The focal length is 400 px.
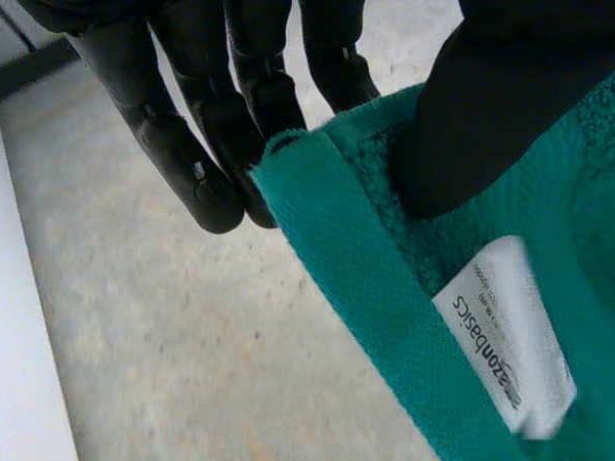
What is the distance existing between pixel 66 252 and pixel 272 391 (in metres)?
0.53

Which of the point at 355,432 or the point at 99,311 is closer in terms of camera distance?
the point at 355,432

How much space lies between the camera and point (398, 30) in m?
0.94

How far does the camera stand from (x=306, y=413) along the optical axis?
555mm

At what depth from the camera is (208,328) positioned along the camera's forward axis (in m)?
0.66

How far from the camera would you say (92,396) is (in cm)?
64.3

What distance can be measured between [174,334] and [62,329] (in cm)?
22.6

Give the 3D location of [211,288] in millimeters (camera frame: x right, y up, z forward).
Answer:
(-166, -100, 699)

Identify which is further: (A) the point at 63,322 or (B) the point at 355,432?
(A) the point at 63,322

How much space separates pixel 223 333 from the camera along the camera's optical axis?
64.9 centimetres

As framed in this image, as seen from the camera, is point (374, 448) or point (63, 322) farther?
point (63, 322)

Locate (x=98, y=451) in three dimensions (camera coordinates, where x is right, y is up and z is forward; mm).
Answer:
(-311, -330, 598)

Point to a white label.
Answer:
[509, 337]

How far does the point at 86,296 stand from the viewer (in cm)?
74.9

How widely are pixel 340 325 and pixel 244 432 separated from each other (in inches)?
8.00

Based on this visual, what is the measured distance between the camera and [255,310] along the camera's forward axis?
25.82 inches

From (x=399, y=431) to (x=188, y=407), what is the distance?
1.014ft

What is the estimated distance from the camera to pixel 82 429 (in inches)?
24.45
